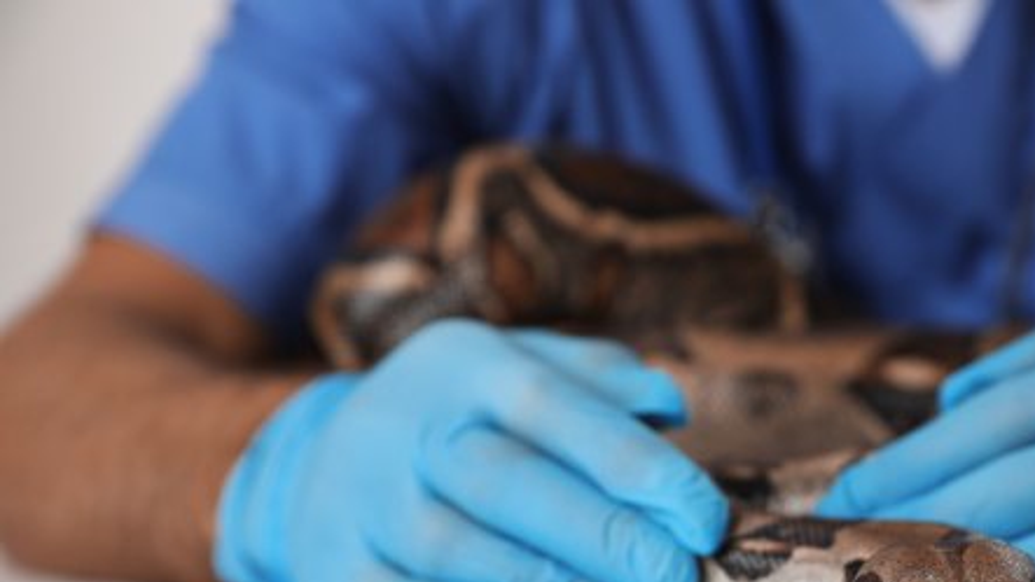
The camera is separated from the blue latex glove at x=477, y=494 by 87.2 cm.
